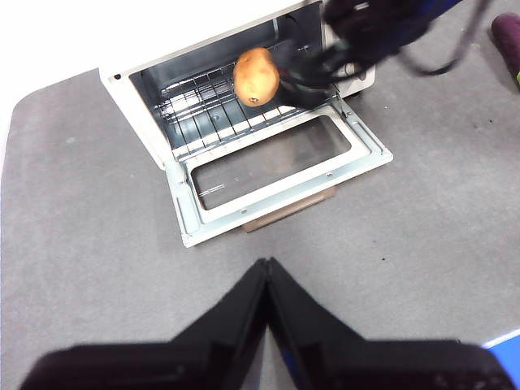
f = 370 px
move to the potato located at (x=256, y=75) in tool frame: Left by 0.014 m, then up by 0.049 m, then forward by 0.399 m.
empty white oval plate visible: No.
